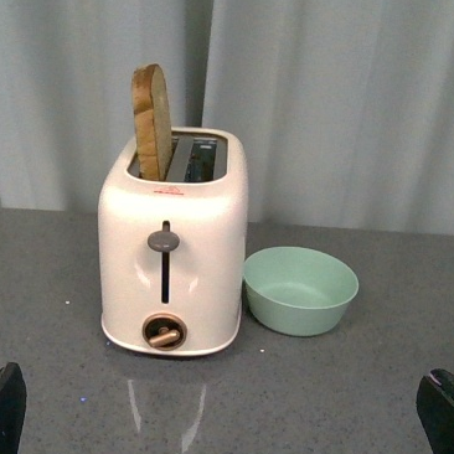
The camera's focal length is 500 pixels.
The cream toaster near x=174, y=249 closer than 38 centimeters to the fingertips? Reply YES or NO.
YES
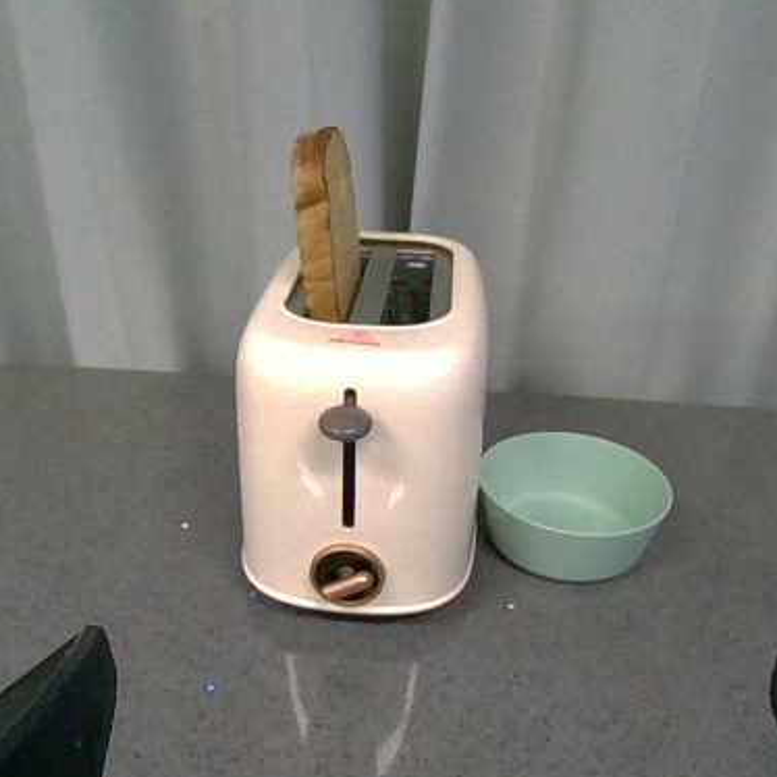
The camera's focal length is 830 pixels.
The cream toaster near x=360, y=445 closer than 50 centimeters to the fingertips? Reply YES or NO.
YES
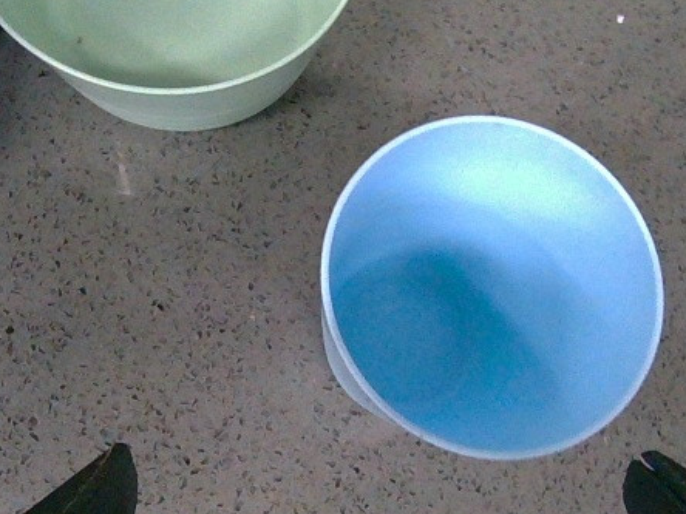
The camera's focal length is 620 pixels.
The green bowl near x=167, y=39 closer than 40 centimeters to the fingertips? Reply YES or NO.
YES
